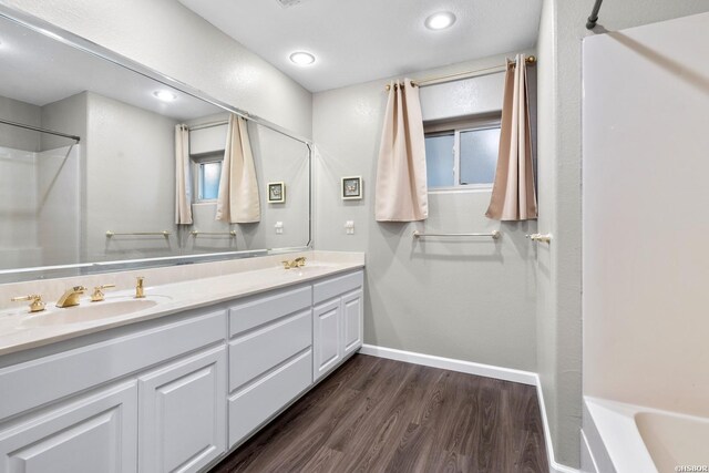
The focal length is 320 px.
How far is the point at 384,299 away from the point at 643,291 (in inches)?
71.8

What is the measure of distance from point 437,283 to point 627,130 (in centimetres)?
163

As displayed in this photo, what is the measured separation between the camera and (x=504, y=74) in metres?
2.35

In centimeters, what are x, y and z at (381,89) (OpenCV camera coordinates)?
(24, -128, 276)

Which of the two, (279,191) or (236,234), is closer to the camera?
(236,234)

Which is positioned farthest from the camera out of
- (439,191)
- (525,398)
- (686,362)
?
(439,191)

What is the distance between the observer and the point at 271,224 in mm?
2658

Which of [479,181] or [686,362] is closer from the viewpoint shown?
[686,362]

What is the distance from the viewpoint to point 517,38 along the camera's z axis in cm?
218

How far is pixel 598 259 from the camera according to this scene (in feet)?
4.00

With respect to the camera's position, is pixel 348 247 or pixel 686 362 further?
pixel 348 247

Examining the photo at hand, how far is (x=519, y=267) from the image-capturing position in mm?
2328

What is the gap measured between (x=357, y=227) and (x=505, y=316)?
1388 millimetres

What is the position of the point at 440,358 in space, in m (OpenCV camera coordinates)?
(0.70, 0.99, 2.58)

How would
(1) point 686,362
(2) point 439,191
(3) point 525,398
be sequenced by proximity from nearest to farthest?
(1) point 686,362 → (3) point 525,398 → (2) point 439,191

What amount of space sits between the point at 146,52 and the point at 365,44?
1.37 m

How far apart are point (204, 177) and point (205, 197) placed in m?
0.13

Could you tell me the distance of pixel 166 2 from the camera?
5.78ft

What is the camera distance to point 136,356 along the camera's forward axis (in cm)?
110

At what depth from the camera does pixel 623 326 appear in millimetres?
1185

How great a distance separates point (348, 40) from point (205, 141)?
120 cm

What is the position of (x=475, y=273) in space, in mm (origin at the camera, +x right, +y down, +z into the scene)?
(936, 282, 2453)

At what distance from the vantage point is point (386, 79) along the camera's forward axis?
274cm
